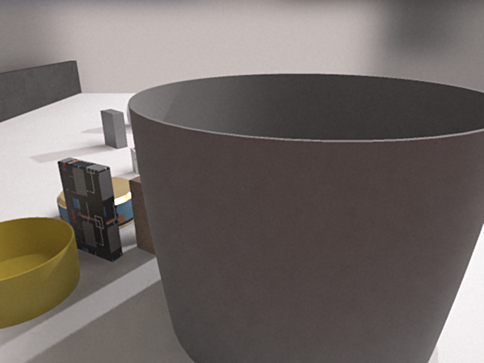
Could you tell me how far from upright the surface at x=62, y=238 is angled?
2 degrees.
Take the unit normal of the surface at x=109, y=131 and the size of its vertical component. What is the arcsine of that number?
0 degrees.
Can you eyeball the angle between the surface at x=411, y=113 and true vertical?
3 degrees.
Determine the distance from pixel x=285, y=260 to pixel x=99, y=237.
23.3 cm.
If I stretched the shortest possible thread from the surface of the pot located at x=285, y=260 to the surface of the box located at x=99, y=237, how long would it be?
5.7 cm.
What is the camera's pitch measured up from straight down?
68 degrees.
